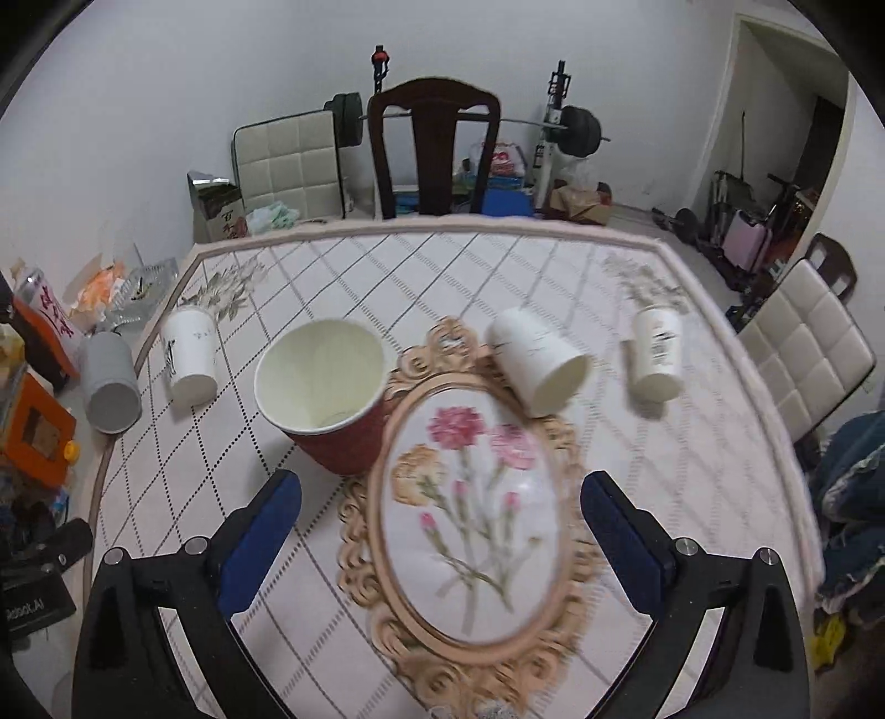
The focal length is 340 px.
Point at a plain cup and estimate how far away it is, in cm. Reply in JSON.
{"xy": [539, 363], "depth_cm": 26.3}
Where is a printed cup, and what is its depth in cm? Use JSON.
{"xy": [657, 354], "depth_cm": 28.9}
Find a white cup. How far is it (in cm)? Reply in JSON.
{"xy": [191, 354], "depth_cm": 26.7}
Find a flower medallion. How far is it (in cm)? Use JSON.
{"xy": [470, 525], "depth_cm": 24.3}
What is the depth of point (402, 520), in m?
0.244
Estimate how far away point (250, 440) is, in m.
0.275
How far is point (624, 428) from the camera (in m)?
0.296
